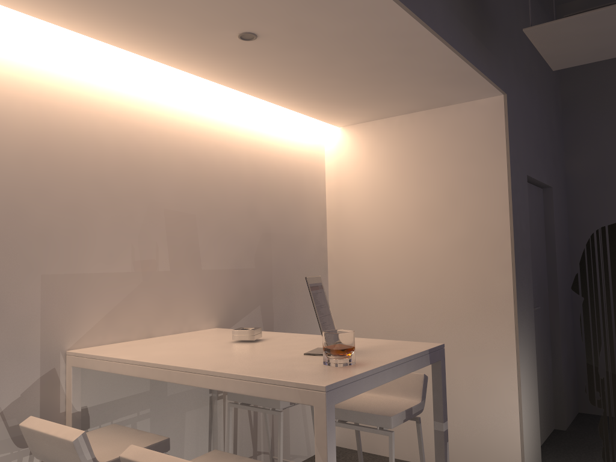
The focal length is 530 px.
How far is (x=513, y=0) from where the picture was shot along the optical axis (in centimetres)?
394

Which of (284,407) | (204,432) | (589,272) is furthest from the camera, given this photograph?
(204,432)

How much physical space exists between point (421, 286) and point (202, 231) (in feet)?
5.50

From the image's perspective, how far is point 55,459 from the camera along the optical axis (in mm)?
2085

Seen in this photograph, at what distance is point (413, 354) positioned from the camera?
2.24 metres

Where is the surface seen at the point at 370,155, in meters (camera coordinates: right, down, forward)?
(0.50, -0.60, 4.24)

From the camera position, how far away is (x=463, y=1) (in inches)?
118

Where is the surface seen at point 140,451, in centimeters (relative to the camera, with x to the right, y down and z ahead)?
(-55, 73, 176)

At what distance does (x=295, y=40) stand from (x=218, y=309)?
5.58 ft

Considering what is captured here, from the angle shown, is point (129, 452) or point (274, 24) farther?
point (274, 24)

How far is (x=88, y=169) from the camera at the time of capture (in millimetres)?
2707

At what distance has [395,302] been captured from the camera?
4066 millimetres

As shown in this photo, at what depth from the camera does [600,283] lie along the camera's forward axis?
2.17 meters

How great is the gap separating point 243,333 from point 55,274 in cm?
94

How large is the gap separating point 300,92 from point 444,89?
95 centimetres

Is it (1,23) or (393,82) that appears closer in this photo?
(1,23)

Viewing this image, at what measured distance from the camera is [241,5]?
2311 mm

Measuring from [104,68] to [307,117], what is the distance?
184cm

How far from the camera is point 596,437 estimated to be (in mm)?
4389

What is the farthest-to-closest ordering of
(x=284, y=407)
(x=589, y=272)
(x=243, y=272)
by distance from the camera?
(x=243, y=272) → (x=284, y=407) → (x=589, y=272)

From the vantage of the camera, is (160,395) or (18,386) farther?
(160,395)

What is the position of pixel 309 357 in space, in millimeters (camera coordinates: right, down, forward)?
(6, 525, 2212)

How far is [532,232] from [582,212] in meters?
1.17
